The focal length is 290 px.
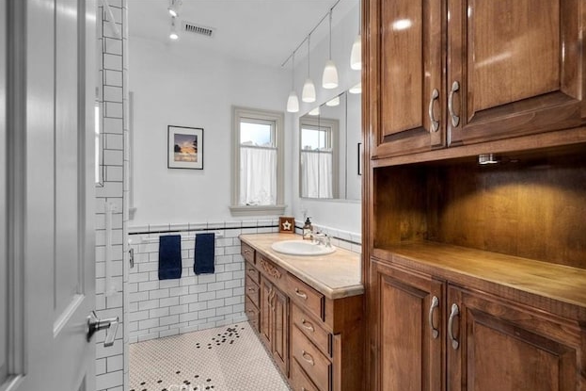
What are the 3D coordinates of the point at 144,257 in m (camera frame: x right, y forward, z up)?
(-1.40, 2.73, -0.58)

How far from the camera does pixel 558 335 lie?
72cm

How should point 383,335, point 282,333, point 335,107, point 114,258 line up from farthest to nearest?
1. point 335,107
2. point 282,333
3. point 114,258
4. point 383,335

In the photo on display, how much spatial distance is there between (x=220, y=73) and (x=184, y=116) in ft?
1.94

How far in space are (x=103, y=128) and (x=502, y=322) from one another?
1.90 m

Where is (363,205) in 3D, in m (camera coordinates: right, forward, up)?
(0.35, 1.43, -0.05)

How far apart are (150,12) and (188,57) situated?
558 mm

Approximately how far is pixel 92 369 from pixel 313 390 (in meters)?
1.18

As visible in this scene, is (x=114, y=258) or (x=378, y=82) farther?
(x=114, y=258)

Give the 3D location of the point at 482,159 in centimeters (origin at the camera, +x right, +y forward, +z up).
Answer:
(69, 105, 13)

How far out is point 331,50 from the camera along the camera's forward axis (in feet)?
8.44

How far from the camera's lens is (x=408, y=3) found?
1.16 metres

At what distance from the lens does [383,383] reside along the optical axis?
1271 mm

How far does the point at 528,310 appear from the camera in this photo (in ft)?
2.54

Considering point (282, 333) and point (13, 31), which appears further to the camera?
point (282, 333)

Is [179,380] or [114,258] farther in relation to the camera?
[179,380]

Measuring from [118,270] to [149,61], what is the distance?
82.1 inches

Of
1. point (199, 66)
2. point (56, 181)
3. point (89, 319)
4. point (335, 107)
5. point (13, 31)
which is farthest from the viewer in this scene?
point (199, 66)

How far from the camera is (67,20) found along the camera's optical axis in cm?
63

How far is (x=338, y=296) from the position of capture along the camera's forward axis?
1.34 meters

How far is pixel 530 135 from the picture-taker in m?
0.78

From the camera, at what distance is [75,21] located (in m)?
0.69

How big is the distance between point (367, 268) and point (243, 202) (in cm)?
198
